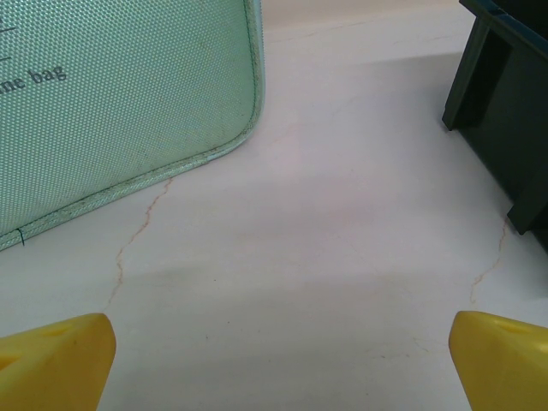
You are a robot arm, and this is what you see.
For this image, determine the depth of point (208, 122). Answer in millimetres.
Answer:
Somewhere near 212 mm.
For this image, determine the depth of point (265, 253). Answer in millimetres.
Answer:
Somewhere near 187 mm.
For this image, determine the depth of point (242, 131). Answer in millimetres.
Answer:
Somewhere near 232 mm.
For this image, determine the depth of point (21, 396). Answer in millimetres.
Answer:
Somewhere near 64 mm.
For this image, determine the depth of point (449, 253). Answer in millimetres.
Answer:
Somewhere near 178 mm.
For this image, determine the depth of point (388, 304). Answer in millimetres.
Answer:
Somewhere near 162 mm.
